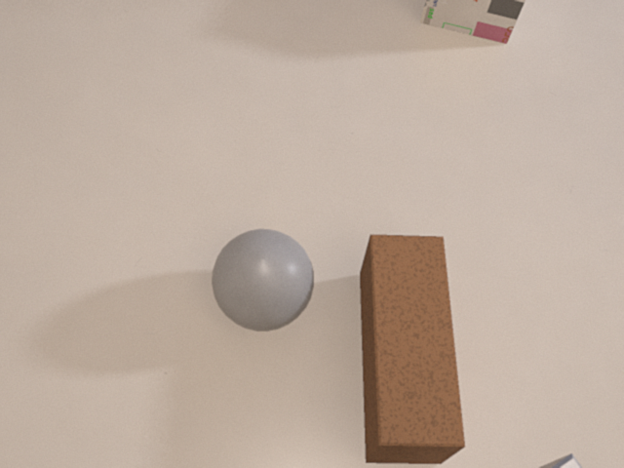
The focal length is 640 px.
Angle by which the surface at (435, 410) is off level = 0°
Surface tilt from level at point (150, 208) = 0°
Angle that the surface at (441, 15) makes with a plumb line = 0°
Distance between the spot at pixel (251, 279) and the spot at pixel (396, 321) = 5.8 cm
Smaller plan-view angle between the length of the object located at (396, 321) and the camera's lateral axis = 90°
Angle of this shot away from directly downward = 29°
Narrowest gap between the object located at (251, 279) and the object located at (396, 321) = 2.2 cm
